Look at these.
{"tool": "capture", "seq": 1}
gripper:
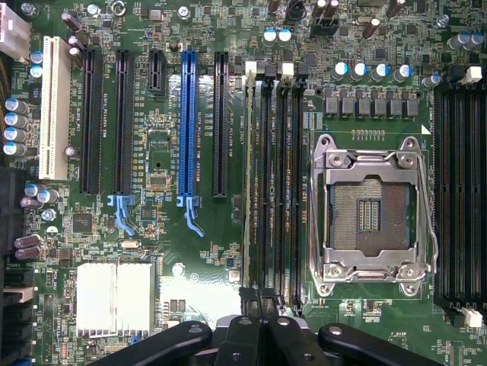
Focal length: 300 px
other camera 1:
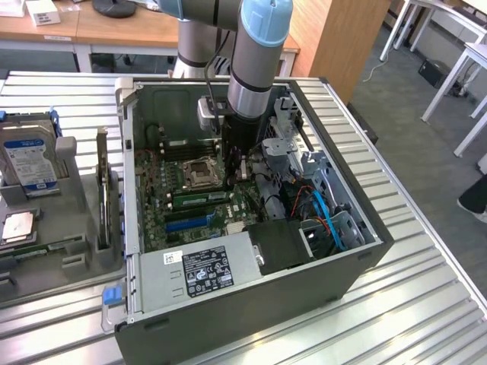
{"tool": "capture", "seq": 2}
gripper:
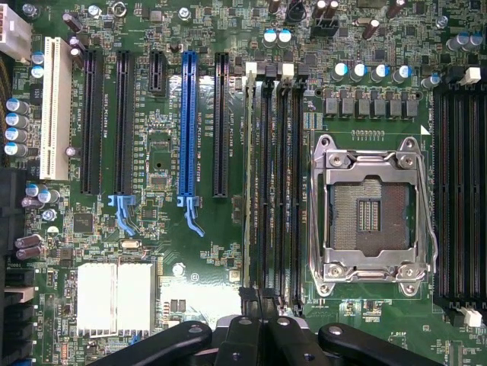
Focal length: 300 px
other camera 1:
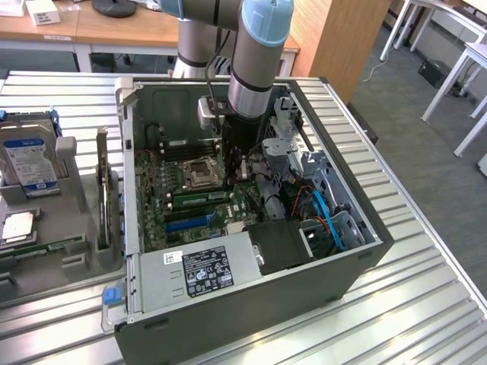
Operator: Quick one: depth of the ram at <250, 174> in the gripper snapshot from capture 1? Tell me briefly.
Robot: Close to 7.5 inches.
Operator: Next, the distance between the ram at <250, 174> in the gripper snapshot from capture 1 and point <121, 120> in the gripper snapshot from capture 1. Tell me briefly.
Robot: Close to 3.5 inches.
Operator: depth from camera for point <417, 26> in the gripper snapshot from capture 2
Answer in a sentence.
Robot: I'd say 7.8 inches.
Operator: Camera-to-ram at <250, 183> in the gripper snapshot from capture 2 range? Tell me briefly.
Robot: Somewhere near 7.5 inches.
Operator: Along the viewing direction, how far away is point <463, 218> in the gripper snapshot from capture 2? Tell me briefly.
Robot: 7.6 inches.
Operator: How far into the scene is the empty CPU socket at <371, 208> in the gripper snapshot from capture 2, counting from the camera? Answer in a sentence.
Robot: It's roughly 7.5 inches from the lens.
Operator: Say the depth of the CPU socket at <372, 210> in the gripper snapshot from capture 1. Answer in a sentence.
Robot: I'd estimate 7.5 inches.
